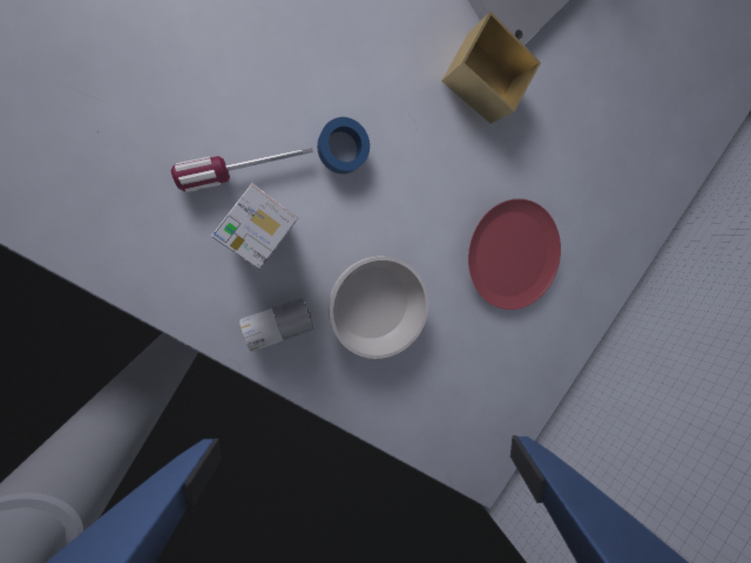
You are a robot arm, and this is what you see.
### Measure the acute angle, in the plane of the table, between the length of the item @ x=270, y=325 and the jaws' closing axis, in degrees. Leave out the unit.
17

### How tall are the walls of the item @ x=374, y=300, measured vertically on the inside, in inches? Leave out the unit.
1

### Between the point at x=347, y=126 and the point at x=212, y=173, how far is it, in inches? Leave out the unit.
5

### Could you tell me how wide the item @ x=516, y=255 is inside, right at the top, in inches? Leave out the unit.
5

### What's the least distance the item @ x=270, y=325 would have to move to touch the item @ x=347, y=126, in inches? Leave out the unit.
5

